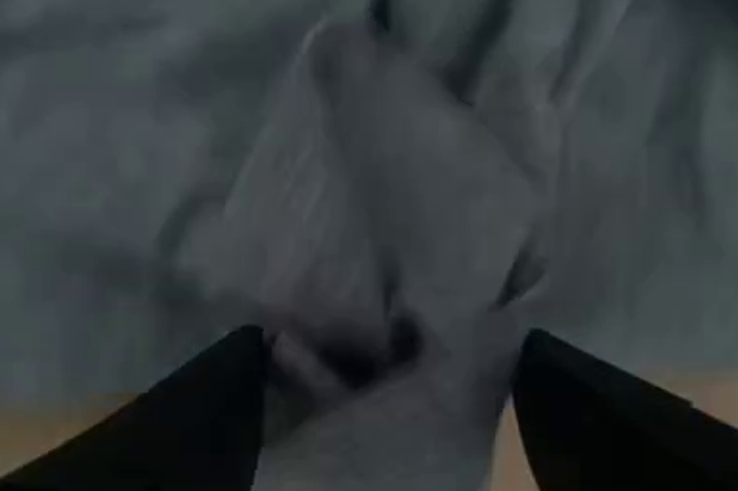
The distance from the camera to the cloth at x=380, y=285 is 11.9 cm.
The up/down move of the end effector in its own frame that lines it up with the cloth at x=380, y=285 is 0.9 cm up.
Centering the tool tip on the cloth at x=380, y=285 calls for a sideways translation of 0.2 cm left.
